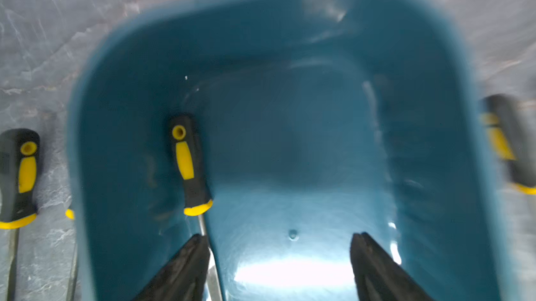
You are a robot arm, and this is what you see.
Q1. The screwdriver @ column 510, row 140 is the target. How far do I shift sideways and vertically to align (centimeters)? Format: JSON Use signs: + is right and up.
A1. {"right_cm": 14.2, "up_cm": 1.9}

Q2. The handle @ column 182, row 128 is the target. How far do I shift sideways and vertically to align (centimeters)? Format: JSON Use signs: + is right and up.
A2. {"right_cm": -6.0, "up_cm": 2.4}

Q3. How far in the gripper's pointing direction does the handle @ column 182, row 128 lie beyond the fingertips (centimeters)? Format: JSON
A3. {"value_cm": 5.5}

Q4. Suppose you drive the end effector forward by 2.2cm. Would you still come up short of the screwdriver @ column 510, row 140? Format: JSON
A4. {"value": true}

